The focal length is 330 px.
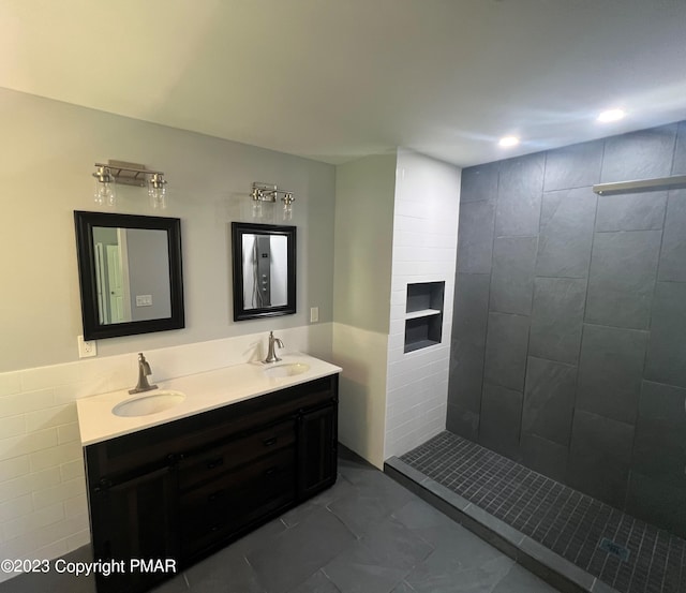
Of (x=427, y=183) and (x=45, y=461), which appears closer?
(x=45, y=461)

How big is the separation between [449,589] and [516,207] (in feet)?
8.06

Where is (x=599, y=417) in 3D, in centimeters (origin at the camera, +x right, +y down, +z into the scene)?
(171, 81, 221)

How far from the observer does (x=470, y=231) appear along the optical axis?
111 inches

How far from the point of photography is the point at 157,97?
5.27 feet

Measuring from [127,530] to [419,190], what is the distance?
2.66 m

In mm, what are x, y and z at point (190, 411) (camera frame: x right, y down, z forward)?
(-776, 583, 1686)

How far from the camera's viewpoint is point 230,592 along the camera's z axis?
1645mm

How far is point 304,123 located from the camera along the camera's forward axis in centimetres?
193

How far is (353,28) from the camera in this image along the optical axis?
1.12 m

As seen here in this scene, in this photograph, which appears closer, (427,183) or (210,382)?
(210,382)

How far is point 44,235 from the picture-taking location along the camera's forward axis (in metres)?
1.67

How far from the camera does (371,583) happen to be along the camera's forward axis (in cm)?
170

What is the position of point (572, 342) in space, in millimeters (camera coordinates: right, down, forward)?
(1596, 320, 2303)

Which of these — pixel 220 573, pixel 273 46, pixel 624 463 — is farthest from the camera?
pixel 624 463

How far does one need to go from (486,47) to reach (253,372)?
2.09 meters

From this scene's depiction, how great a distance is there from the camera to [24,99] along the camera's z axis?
1574 mm

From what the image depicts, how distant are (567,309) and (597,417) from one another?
0.74 meters

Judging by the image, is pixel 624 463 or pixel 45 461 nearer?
pixel 45 461

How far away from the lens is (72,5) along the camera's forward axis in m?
1.02

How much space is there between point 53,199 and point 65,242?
22 centimetres

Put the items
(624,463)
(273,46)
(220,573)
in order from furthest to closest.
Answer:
(624,463) → (220,573) → (273,46)

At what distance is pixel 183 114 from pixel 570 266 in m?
2.60
